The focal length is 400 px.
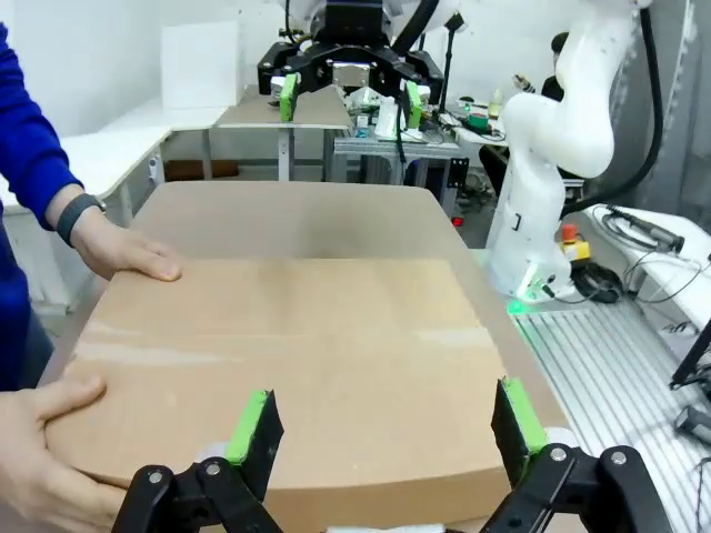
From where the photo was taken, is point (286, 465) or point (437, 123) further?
point (437, 123)

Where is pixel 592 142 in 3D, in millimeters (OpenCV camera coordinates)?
(374, -202, 512)

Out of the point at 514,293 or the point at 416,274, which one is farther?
the point at 514,293

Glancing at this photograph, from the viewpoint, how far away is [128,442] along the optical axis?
0.229 metres

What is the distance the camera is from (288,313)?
36.4cm

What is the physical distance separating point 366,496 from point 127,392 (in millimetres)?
188

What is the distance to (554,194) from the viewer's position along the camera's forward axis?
65.7 centimetres

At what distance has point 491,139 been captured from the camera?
1564 mm

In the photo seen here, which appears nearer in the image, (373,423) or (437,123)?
(373,423)

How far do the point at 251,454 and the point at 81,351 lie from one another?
26.1cm

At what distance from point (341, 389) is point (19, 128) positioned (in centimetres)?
48.1

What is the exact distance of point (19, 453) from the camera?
18.0cm

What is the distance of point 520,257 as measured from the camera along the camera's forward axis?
73.6 cm

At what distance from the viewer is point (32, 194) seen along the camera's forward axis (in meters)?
0.361

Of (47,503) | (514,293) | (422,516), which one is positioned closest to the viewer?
(47,503)

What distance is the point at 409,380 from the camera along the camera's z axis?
0.306 m

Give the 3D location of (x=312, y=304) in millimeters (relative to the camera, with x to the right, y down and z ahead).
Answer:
(-32, 28, 377)

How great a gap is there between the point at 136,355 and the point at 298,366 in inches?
5.32

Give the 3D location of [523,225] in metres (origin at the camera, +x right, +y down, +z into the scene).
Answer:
(0.336, -0.093, 0.710)

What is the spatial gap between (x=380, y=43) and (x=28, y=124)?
0.425 meters

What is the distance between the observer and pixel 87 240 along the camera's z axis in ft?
1.202

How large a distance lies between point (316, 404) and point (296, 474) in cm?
6.0

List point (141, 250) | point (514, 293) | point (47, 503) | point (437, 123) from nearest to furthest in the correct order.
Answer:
point (47, 503), point (141, 250), point (514, 293), point (437, 123)
